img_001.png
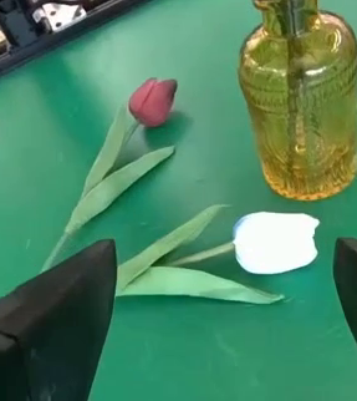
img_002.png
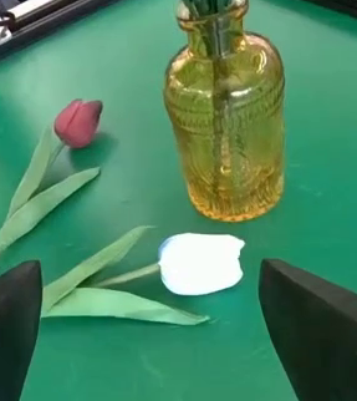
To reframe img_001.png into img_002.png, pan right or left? Right.
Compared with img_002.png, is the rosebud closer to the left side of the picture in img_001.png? No.
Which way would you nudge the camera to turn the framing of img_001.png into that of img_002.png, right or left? Right.
